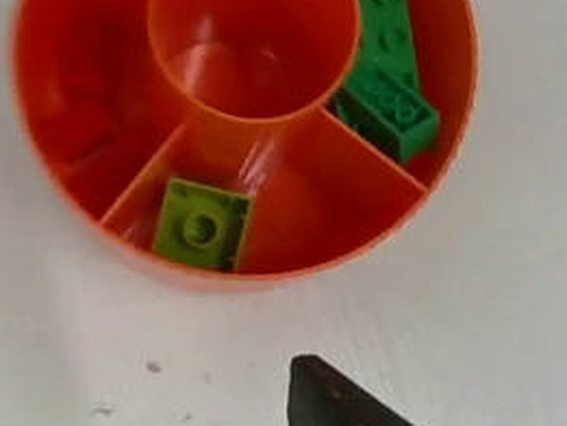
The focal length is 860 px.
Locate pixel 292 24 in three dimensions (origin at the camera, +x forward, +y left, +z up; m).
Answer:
(0.305, -0.002, 0.065)

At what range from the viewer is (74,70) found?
318mm

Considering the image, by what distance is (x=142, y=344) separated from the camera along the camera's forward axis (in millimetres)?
348

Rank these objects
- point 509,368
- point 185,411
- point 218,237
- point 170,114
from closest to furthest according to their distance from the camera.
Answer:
point 170,114 < point 218,237 < point 185,411 < point 509,368

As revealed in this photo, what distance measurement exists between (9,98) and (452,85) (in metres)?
0.181

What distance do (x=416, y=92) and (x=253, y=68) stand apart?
7.0cm

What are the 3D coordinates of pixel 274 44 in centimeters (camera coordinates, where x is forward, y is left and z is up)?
(33.2, 0.4, 6.3)

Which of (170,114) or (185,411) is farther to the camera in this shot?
(185,411)

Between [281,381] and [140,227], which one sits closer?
[140,227]

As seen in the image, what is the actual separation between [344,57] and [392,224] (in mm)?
53

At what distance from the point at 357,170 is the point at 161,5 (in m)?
0.087

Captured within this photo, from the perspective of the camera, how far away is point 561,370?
1.227 ft

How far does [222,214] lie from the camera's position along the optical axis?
1.030ft

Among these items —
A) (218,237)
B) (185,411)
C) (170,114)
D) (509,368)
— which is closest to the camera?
(170,114)

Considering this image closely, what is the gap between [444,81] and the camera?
300 mm

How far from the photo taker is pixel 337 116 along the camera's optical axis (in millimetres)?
305

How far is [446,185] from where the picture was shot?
0.380m

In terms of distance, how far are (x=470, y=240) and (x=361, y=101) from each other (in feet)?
0.366

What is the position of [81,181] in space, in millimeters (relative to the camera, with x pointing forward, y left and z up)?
(311, 74, 12)

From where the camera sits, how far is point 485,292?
37.5 cm

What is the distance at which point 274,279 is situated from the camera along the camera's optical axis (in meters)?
0.266

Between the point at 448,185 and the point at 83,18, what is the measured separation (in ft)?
0.552

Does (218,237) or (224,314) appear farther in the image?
(224,314)
